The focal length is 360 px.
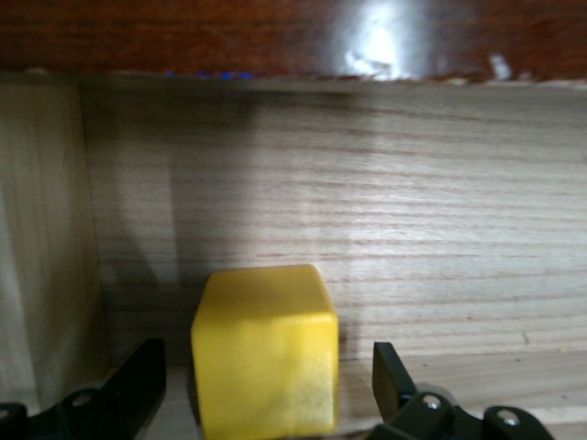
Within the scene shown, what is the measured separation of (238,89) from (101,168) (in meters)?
0.067

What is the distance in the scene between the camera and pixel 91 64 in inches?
2.53

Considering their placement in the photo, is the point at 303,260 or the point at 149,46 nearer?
the point at 149,46

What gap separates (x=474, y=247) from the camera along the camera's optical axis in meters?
0.176

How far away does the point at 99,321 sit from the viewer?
156 millimetres

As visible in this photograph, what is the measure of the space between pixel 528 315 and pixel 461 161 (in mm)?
94

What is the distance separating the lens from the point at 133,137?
14.7cm

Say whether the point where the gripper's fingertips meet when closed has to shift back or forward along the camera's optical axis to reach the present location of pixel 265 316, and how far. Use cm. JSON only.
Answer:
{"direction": "back", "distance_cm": 4.0}

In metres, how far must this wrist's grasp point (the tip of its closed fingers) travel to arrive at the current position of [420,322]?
0.077

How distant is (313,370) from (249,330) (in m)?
0.028

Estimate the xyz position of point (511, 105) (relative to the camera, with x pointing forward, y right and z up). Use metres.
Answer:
(0.163, 0.100, 0.054)

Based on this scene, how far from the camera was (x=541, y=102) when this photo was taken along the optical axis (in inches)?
6.48

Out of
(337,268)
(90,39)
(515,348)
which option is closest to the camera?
(90,39)

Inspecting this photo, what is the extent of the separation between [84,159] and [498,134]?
0.602ft

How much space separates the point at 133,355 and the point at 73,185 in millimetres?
68

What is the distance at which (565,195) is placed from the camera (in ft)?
0.577

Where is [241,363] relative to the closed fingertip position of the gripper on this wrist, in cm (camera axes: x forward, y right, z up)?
(-4.0, -0.8, 1.0)

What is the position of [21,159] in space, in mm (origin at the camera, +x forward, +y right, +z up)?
(103, -80, 18)

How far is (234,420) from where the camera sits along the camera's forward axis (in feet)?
0.418

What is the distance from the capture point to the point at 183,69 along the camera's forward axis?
0.066m

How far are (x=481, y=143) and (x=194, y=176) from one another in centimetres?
13.2

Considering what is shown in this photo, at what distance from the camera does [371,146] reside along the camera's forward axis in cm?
16.0

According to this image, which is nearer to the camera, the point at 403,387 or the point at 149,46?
the point at 149,46

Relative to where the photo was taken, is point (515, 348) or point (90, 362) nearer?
point (90, 362)

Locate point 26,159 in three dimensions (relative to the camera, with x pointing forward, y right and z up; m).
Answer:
(0.105, -0.081, 0.018)

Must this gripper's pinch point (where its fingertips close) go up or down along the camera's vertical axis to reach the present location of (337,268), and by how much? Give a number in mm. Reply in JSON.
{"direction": "up", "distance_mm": 37}

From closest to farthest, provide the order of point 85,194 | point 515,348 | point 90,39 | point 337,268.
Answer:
point 90,39, point 85,194, point 337,268, point 515,348
